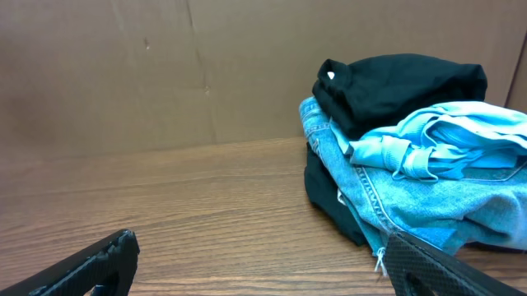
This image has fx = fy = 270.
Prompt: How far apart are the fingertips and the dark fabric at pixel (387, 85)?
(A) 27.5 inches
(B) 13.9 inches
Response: B

